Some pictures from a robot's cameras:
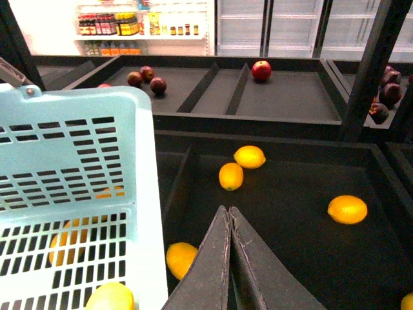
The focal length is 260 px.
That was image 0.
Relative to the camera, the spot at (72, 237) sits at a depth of 371 mm.
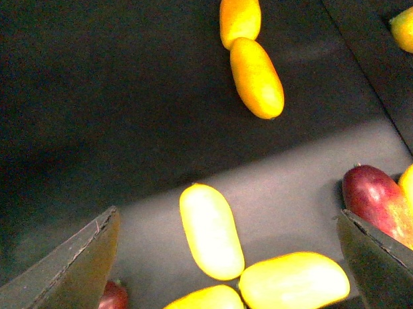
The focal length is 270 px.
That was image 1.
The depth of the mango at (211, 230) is 293 mm.
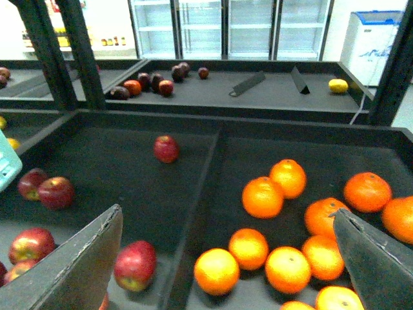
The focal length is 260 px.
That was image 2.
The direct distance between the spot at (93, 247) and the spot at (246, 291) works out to 468 mm.
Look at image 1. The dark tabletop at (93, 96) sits 415 mm from the camera.
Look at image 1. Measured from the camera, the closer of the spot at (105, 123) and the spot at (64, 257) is the spot at (64, 257).
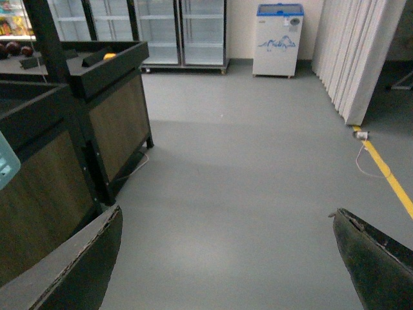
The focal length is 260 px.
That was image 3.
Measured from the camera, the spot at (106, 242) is 84 mm away.
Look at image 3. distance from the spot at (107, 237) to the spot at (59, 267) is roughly 19 mm
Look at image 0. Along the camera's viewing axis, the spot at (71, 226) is 379 mm out.
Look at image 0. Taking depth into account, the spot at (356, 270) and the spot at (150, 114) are 513 mm apart.
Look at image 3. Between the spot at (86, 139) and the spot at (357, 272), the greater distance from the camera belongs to the spot at (86, 139).
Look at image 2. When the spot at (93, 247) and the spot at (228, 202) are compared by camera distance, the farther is the spot at (228, 202).
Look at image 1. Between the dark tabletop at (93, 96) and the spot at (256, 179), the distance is 281 mm.
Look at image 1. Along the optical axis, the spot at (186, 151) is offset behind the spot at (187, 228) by 71 mm.
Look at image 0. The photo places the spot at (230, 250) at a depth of 85 mm.
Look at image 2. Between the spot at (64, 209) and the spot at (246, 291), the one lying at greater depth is the spot at (64, 209).
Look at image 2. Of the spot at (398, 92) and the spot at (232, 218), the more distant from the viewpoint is the spot at (398, 92).
